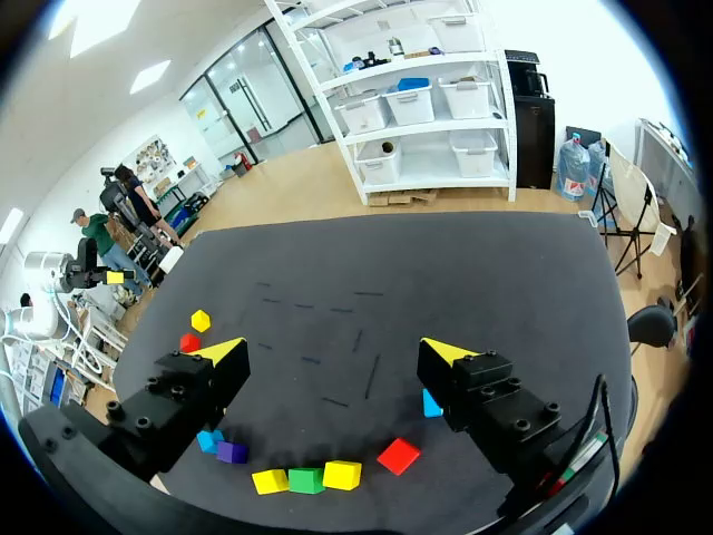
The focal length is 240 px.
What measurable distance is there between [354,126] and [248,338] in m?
1.359

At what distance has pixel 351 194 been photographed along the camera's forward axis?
1951 millimetres

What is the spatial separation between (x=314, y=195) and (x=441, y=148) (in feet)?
4.024

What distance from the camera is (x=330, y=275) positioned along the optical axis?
0.400 meters

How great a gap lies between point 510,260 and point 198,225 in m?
3.671

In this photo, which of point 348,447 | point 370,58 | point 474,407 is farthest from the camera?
point 370,58

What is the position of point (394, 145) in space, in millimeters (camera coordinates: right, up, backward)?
(366, 797, -1475)

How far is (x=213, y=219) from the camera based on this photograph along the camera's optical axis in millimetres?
2936

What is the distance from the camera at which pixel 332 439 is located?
216 millimetres

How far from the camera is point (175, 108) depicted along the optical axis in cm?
291.1

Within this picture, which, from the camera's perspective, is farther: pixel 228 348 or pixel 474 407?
pixel 228 348

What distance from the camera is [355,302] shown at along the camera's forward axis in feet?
1.128

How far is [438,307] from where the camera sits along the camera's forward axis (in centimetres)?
28.6

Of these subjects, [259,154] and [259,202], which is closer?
[259,202]

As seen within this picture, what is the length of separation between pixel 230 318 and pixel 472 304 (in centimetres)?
42.7

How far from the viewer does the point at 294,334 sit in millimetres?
343

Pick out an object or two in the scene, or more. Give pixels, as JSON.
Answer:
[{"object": "purple cube", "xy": [232, 451]}]

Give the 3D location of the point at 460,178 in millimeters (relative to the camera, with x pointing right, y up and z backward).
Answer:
(753, 517, -1303)
